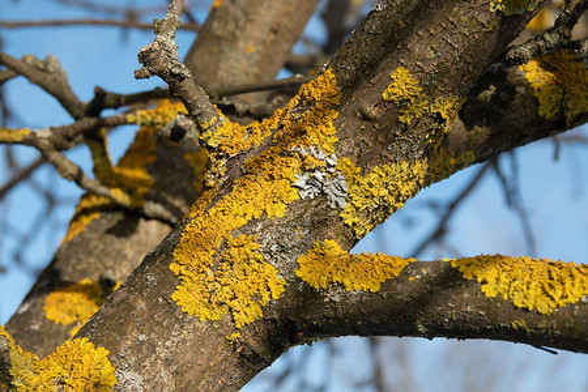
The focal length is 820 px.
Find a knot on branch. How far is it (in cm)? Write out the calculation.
Position in the image: (161, 62)
Opposite edges: (139, 52), (188, 72)
Size in the image = sqrt((188 - 139)**2 + (72 - 52)**2) = 53 px
True size ~ 3.1 cm
Depth = focal length * true size / size in the image = 820 * 3.1 / 53 = 48.0 cm
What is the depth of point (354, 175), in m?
0.48
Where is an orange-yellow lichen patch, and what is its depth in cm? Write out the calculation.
Position in the image: (248, 197)
Opposite edges: (196, 315), (327, 69)
Size in the image = sqrt((327 - 196)**2 + (315 - 69)**2) = 279 px
True size ~ 16.1 cm
Depth = focal length * true size / size in the image = 820 * 16.1 / 279 = 47.3 cm
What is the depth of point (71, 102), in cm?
69.0
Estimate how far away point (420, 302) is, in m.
0.43
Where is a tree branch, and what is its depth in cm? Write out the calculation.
Position in the image: (435, 311)
Opposite edges: (292, 303), (587, 322)
Size in the image = sqrt((587 - 292)**2 + (322 - 303)**2) = 296 px
True size ~ 15.5 cm
Depth = focal length * true size / size in the image = 820 * 15.5 / 296 = 42.9 cm
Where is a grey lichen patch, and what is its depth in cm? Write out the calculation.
Position in the image: (322, 179)
Opposite edges: (301, 148), (343, 208)
Size in the image = sqrt((343 - 301)**2 + (208 - 148)**2) = 73 px
True size ~ 4.3 cm
Depth = focal length * true size / size in the image = 820 * 4.3 / 73 = 48.3 cm
